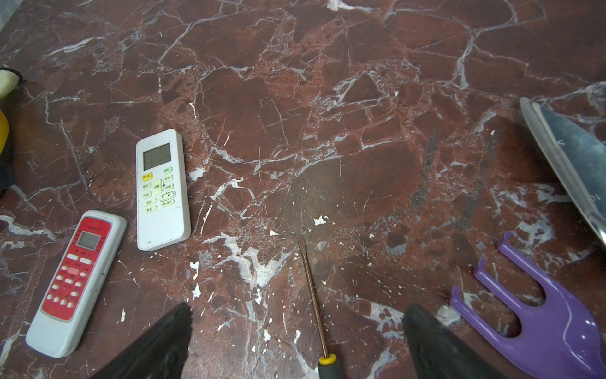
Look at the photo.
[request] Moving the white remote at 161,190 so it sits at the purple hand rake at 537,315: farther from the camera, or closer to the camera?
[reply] closer
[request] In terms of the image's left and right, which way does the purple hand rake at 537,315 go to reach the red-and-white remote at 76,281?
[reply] left
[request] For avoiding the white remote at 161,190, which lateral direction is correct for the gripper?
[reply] right
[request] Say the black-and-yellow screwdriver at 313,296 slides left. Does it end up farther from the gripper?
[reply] no
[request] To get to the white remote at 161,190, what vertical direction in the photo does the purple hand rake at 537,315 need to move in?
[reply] up
